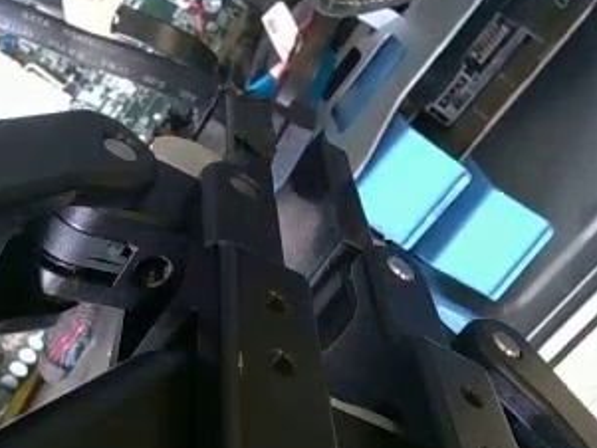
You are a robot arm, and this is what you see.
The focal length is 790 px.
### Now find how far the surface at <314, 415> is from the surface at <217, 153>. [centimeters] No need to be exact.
6 centimeters.

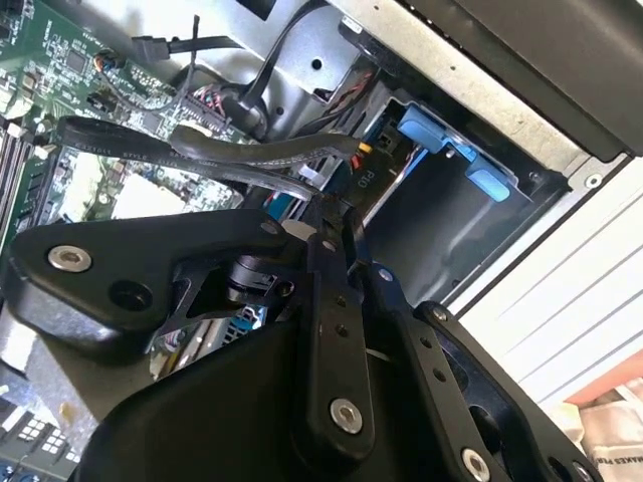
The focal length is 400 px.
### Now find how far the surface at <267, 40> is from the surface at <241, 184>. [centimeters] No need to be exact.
13 centimeters.

